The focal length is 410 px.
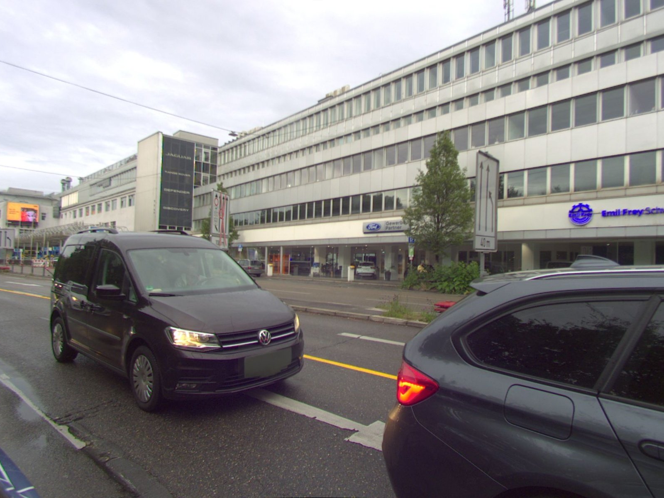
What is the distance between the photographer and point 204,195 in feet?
193

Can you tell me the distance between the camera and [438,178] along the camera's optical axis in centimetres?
2468

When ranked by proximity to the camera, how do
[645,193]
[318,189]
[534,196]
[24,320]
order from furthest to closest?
1. [318,189]
2. [534,196]
3. [645,193]
4. [24,320]

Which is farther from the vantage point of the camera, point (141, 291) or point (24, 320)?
point (24, 320)

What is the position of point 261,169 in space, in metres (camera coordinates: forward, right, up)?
(54.79, -9.40, 10.24)

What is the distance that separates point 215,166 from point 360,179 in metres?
35.8

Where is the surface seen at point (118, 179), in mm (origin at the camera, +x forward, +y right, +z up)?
(69793, -36649, 11475)

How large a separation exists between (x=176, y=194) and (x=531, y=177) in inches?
1921

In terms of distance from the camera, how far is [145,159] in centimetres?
6105

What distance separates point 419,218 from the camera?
25.0m

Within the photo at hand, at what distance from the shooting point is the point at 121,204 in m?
69.5

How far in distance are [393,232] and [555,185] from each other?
37.2 ft

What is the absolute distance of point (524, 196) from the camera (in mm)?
24902

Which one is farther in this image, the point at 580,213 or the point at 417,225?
the point at 417,225

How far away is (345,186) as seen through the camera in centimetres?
3637

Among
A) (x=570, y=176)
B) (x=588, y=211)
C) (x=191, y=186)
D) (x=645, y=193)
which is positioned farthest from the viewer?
(x=191, y=186)

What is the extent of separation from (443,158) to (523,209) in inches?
217

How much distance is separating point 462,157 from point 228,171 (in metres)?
41.6

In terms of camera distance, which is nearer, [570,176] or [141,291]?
[141,291]

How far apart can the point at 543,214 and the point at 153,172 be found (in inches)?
2042

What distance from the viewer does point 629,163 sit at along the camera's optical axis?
2119 centimetres

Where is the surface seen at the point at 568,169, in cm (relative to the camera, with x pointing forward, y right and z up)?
(2484, 1391, 452)

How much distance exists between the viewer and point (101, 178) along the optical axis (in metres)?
76.2
